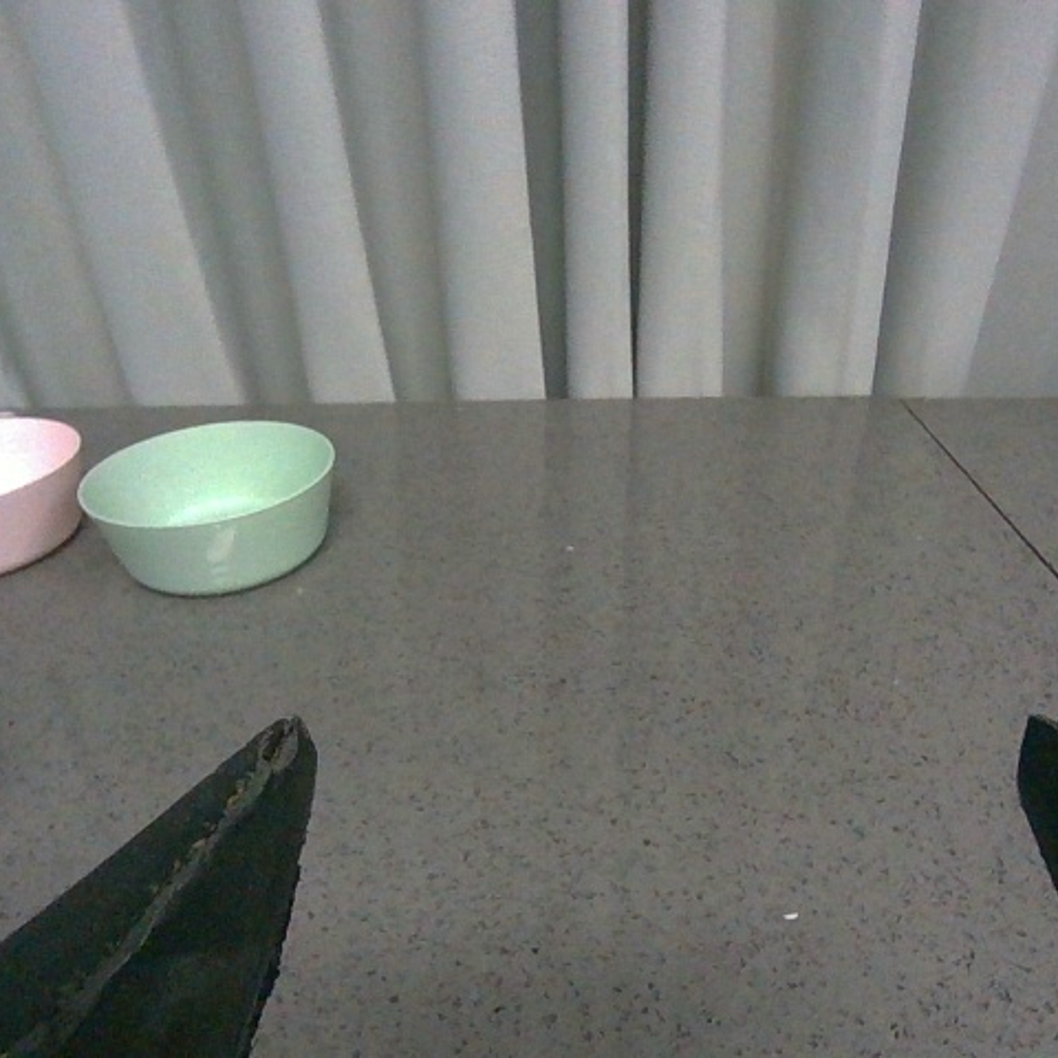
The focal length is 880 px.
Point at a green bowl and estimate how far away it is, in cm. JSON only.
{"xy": [210, 486], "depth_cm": 47.4}
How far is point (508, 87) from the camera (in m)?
0.53
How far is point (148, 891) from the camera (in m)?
0.07
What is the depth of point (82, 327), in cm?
61.7
